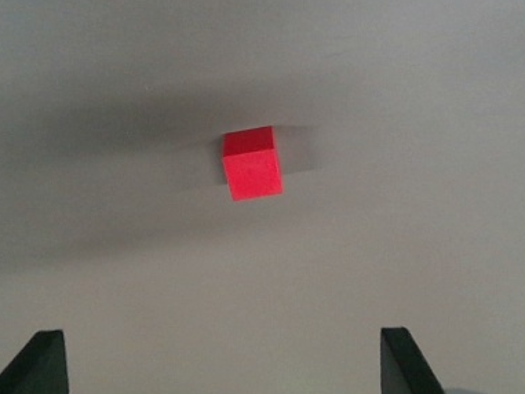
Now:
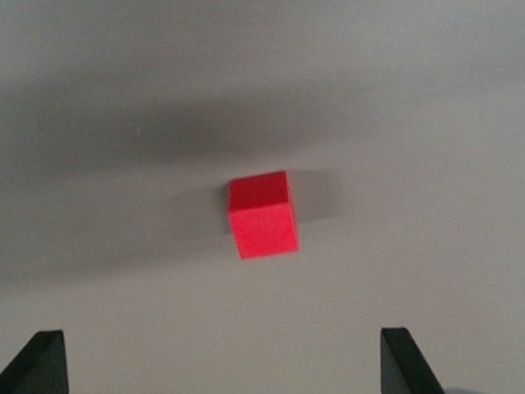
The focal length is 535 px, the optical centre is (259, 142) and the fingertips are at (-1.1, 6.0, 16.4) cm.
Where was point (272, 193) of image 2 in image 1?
[260, 142]
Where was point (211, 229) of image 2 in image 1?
[206, 179]
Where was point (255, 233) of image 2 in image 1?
[245, 176]
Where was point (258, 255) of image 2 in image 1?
[248, 197]
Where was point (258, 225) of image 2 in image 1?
[247, 168]
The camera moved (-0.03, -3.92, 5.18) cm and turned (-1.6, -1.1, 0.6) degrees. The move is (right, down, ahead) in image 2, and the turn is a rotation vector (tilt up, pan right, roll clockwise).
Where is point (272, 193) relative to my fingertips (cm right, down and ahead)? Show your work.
Same point in image 1: (260, 142)
Lens distortion: small
Without the rotation = (260, 142) rotated by (1.6, 1.1, -0.6) degrees = (270, 127)
Shift in y = 127 - 193 = -66 px
Pixels from centre = 127 - 142 = -15 px
Depth = (focal length * move down - pixels from centre * move ahead) / shift = (535 * (-3.92) - (-15) * 5.18) / (-66) = (-2097.2 - (-77.7)) / (-66) = -2019.5 / (-66) = 30.6 cm
Right of the camera = (x - centre x) * depth / focal length = (272 - 259) * 30.6 / 535 = 0.7 cm
Down from the camera = (y - centre y) * depth / focal length = (193 - 142) * 30.6 / 535 = 2.9 cm
From the fingertips = (right, down, depth) - fingertips = (0.7, 2.9, 30.6) - (-1.1, 6.0, 16.4) = (1.8, -3.1, 14.2) cm
Between the fingers? no
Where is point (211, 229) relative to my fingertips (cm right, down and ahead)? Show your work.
Same point in image 1: (206, 179)
Lens distortion: small
Without the rotation = (206, 179) rotated by (1.6, 1.1, -0.6) degrees = (217, 164)
Shift in y = 164 - 229 = -65 px
Pixels from centre = 164 - 142 = 22 px
Depth = (focal length * move down - pixels from centre * move ahead) / shift = (535 * (-3.92) - 22 * 5.18) / (-65) = (-2097.2 - 113.96) / (-65) = -2211.16 / (-65) = 34.0 cm
Right of the camera = (x - centre x) * depth / focal length = (211 - 259) * 34.0 / 535 = -3.1 cm
Down from the camera = (y - centre y) * depth / focal length = (229 - 142) * 34.0 / 535 = 5.5 cm
From the fingertips = (right, down, depth) - fingertips = (-3.1, 5.5, 34.0) - (-1.1, 6.0, 16.4) = (-2.0, -0.5, 17.6) cm
Between the fingers? no
